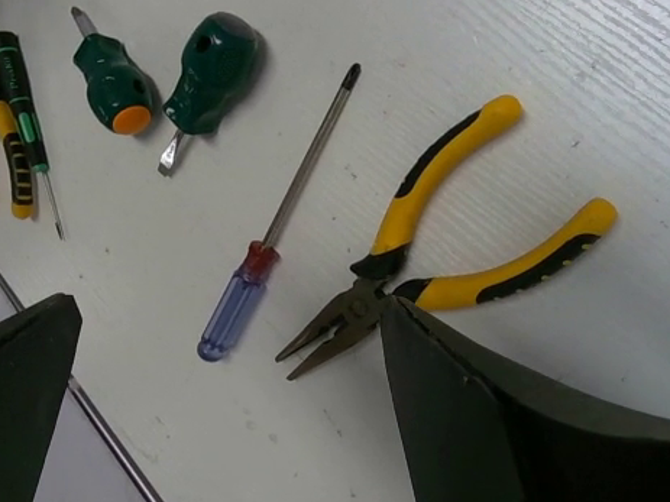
If the stubby green-handled screwdriver seen at (222, 55) were pushed sideways toward the image's nearest edge, would it go right or left?
left
Scanning this photo from bottom to top, which of the blue-handled screwdriver seen at (245, 288) or the stubby green-handled screwdriver seen at (222, 55) do you reach last?
the stubby green-handled screwdriver
If the image is revealed gradually from the bottom up, which of the stubby green-handled screwdriver seen at (222, 55) or the blue-handled screwdriver seen at (245, 288) appears first?
the blue-handled screwdriver
